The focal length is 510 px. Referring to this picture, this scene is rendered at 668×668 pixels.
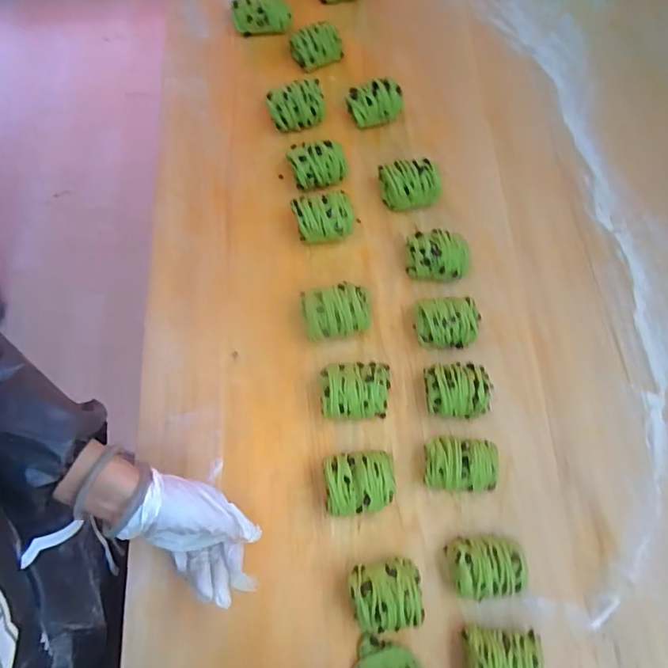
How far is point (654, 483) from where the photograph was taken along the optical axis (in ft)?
1.800

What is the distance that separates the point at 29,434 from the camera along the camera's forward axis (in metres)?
0.358

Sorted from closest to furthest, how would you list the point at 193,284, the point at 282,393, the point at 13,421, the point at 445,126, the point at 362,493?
the point at 13,421
the point at 362,493
the point at 282,393
the point at 193,284
the point at 445,126

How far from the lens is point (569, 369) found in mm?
586

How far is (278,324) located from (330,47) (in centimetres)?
39.9

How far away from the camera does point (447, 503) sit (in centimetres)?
52.6

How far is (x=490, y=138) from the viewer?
2.323 ft

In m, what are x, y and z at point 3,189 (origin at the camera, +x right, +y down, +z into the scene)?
(-1.117, -0.488, 1.724)

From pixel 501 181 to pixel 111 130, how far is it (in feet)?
4.804

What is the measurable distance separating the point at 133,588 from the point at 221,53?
70.8 centimetres

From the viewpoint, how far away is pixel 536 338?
59.1 centimetres

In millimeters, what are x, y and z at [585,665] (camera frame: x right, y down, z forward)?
(239, 315, 485)

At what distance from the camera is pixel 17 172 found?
1.737 m

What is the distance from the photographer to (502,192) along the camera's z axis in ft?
2.206

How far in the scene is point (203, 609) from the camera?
1.619 feet

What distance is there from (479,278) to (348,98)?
0.283 m

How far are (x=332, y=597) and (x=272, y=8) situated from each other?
74.4cm

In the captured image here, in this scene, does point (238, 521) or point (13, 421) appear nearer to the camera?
point (13, 421)

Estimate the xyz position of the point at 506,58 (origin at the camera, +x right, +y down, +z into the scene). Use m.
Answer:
(0.256, -0.409, 0.758)

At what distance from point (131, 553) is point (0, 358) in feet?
0.769

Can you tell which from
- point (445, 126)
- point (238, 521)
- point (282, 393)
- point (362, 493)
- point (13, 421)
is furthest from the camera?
point (445, 126)

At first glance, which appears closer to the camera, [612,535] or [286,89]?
[612,535]

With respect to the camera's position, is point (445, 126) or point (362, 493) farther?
point (445, 126)
